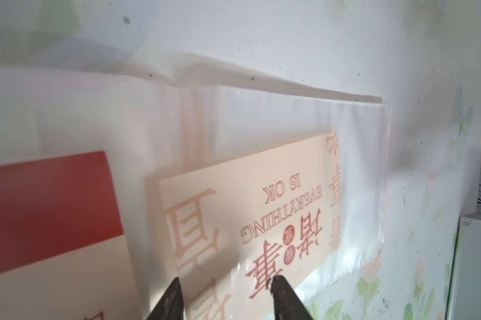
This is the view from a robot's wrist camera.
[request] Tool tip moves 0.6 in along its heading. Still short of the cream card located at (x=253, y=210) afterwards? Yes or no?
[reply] yes
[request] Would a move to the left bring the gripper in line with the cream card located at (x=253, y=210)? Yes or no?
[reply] no
